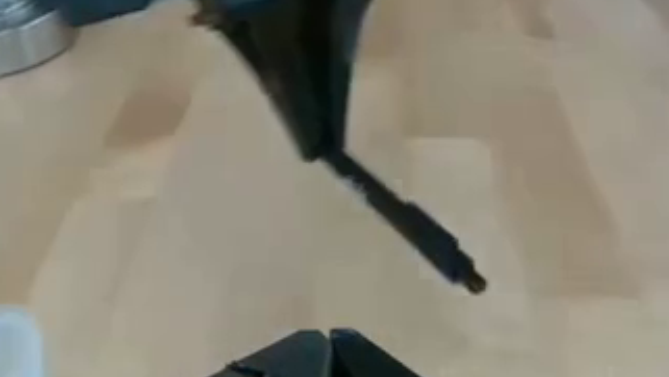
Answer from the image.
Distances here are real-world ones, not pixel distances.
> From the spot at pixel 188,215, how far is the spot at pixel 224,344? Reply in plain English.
roughly 0.095m
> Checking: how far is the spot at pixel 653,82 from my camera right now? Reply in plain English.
It's roughly 0.462m from the lens.
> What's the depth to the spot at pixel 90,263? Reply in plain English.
The camera is 0.328m from the spot at pixel 90,263.
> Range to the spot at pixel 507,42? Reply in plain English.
0.514m, roughly.
